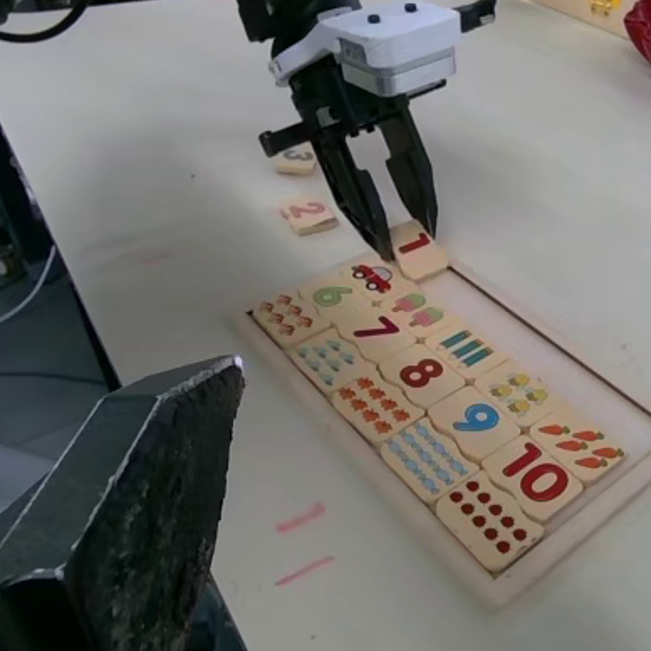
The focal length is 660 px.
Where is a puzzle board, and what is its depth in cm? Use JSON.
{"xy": [504, 465], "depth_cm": 27.3}
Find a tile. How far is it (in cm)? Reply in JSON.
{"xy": [485, 519], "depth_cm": 25.4}
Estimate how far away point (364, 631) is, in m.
0.22
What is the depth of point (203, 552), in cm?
8.5
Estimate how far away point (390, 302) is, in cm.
34.8
